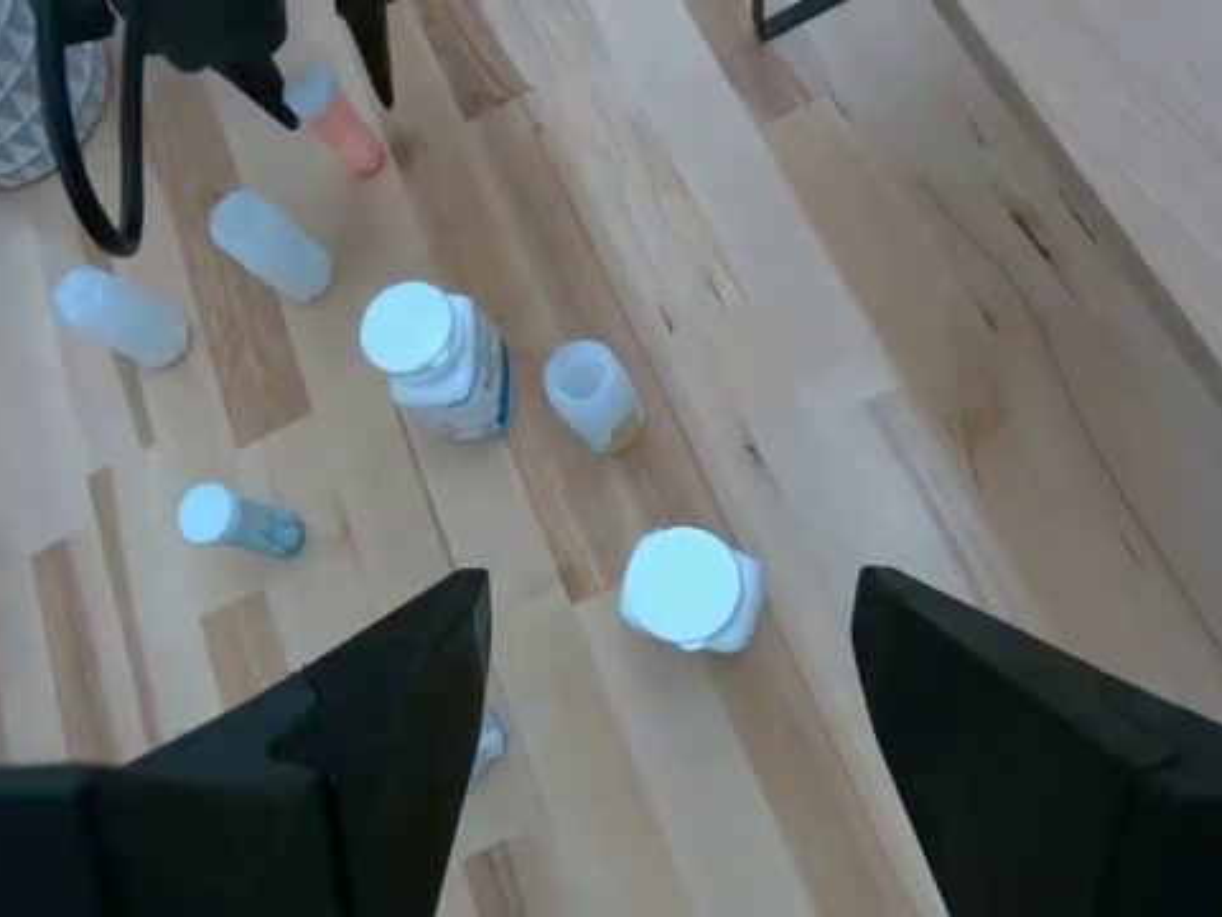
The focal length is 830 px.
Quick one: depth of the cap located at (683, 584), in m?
It's 0.28 m away.
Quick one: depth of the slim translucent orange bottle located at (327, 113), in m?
It's 0.40 m away.
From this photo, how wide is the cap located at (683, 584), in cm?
Around 4 cm, I'd say.
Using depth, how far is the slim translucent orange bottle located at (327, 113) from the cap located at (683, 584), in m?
Somewhere around 0.30 m.
